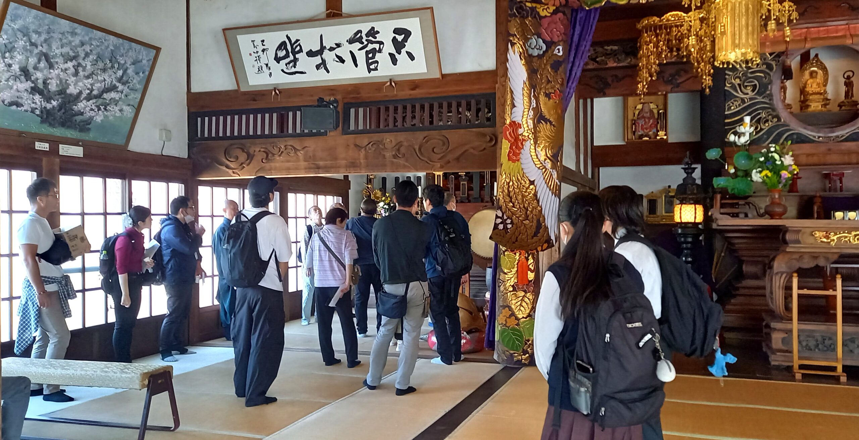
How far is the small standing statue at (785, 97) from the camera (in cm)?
654.3
